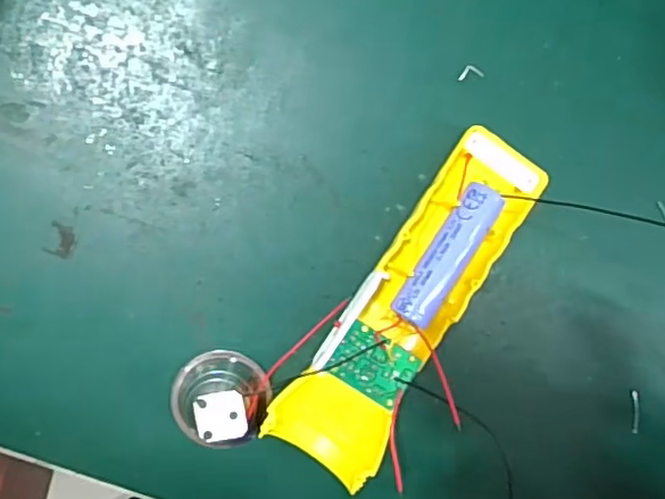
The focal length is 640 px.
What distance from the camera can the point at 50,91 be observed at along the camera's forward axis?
281 millimetres

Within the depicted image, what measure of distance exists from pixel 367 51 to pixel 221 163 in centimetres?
8.3

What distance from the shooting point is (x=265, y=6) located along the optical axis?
0.933 feet

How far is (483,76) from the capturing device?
29.2 cm

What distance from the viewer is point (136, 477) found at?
0.971ft

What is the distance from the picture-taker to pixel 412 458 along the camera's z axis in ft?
0.997

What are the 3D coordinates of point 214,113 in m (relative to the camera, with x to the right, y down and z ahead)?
(-0.052, -0.061, 0.287)

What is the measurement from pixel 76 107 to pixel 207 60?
0.196 ft

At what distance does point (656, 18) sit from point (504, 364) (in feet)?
0.582

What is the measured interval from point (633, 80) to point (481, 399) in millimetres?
167

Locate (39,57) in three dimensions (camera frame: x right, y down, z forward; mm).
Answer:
(-125, -82, 279)

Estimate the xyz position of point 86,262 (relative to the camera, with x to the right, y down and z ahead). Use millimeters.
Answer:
(-109, 6, 288)

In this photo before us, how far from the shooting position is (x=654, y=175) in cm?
29.9

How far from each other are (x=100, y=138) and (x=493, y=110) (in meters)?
0.177

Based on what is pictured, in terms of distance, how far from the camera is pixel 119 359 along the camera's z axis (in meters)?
0.292

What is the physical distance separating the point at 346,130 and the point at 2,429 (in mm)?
203

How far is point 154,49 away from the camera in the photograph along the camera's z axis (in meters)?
0.283

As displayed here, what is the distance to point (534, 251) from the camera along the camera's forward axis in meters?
0.302
